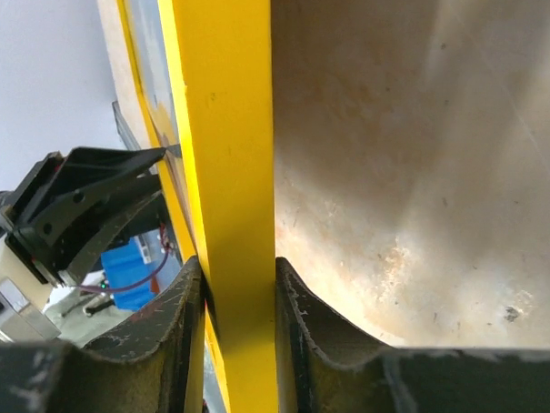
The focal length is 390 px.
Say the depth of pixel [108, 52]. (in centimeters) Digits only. 69.3
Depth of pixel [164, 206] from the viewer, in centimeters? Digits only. 63.8
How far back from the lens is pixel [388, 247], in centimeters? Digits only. 18.7
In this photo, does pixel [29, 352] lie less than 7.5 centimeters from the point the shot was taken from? yes
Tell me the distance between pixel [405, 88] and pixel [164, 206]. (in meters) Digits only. 0.542
